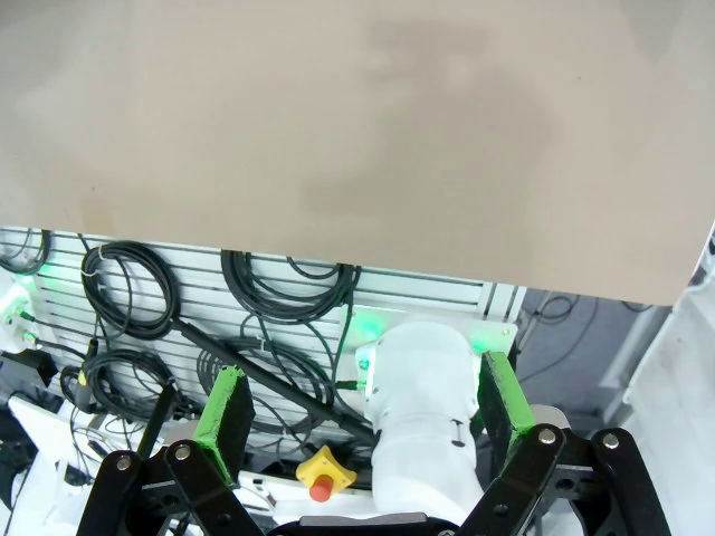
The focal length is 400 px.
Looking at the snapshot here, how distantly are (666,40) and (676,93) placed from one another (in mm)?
44

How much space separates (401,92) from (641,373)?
1675 millimetres

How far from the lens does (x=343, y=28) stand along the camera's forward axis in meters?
0.242

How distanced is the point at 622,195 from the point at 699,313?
129.4 centimetres

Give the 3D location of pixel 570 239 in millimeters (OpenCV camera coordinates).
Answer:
(176, -34, 306)

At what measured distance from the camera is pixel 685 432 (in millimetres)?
1048

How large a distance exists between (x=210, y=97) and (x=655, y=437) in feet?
5.815

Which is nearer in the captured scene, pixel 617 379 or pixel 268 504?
pixel 268 504

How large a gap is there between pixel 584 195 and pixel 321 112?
0.216 m

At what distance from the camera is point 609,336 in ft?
4.656

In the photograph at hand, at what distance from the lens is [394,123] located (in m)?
0.276

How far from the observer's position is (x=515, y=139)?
10.65 inches

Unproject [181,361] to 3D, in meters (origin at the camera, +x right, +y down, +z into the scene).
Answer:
(-0.306, 0.140, 0.644)

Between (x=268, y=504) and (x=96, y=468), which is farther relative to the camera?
(x=96, y=468)

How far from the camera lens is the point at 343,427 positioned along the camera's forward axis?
641mm

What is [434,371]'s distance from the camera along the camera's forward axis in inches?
18.99

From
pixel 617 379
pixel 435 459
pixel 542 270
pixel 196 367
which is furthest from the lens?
pixel 617 379

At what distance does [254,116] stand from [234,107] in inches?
0.70

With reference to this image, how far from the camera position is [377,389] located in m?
0.490

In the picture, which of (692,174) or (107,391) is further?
(107,391)

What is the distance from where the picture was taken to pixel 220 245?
0.345 m

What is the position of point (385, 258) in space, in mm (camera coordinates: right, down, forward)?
(22, -18, 335)

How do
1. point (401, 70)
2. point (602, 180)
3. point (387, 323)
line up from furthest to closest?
1. point (387, 323)
2. point (602, 180)
3. point (401, 70)
